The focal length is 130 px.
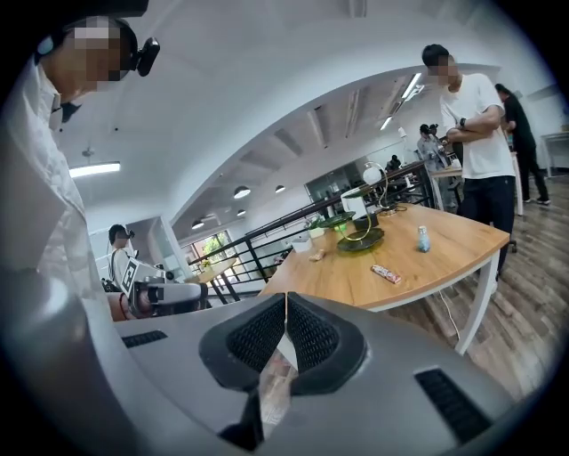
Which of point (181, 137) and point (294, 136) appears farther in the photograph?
point (294, 136)

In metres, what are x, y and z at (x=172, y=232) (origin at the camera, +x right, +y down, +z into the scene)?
(-2.813, 0.112, 2.754)

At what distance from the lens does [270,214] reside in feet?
22.855

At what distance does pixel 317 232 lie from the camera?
113.9 cm

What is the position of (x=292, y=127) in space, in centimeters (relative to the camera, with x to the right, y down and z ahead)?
(21.8, -332.2, 388.4)

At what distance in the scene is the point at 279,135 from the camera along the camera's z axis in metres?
4.092

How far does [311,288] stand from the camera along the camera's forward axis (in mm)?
492

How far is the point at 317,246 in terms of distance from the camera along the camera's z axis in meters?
0.921

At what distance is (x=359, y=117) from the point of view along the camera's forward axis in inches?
152.68

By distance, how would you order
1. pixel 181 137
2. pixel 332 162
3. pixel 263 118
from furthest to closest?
pixel 332 162 > pixel 181 137 > pixel 263 118

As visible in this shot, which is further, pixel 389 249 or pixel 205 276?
pixel 205 276

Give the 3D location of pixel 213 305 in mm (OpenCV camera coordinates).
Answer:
(-1551, 1677, 2474)

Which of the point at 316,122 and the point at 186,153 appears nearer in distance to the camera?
the point at 186,153

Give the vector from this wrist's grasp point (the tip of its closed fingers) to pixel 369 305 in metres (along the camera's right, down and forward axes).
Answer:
(0.234, 0.157, 0.194)

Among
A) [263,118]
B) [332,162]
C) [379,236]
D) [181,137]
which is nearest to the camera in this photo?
[379,236]

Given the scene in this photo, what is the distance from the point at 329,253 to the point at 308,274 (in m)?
0.199

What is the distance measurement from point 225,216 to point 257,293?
505.1 centimetres

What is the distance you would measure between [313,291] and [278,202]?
6479mm

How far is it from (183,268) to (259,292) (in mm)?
2104

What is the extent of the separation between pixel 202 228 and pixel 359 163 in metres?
7.881

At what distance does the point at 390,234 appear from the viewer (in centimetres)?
56.7

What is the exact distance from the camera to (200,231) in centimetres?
545.7

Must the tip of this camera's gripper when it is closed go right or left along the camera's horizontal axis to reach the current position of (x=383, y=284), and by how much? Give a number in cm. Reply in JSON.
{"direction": "right", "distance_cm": 29.7}

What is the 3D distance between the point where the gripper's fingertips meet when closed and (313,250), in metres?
0.800

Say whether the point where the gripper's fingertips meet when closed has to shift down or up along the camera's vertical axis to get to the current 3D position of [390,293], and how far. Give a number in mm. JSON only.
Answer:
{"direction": "down", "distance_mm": 125}

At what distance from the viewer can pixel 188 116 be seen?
1773 millimetres

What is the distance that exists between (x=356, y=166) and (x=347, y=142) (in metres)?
1.262
